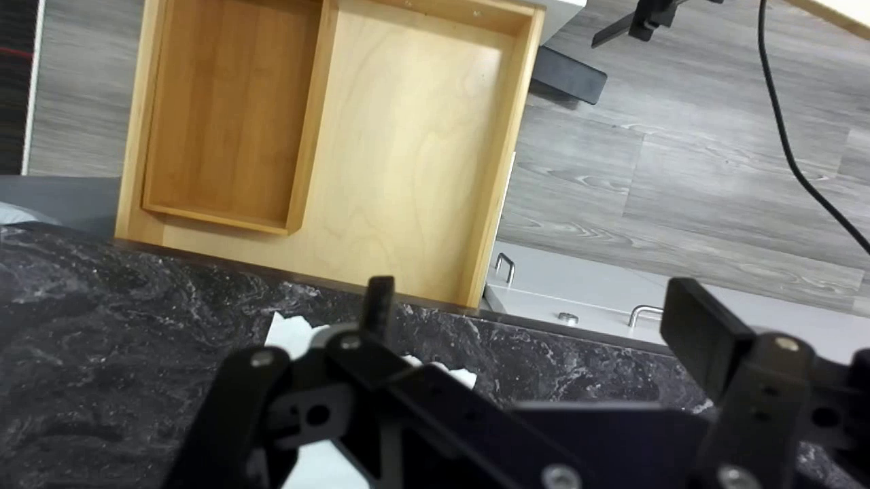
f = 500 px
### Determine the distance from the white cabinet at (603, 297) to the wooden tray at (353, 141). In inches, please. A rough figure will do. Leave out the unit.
18

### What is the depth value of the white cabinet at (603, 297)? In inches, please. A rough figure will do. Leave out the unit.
31

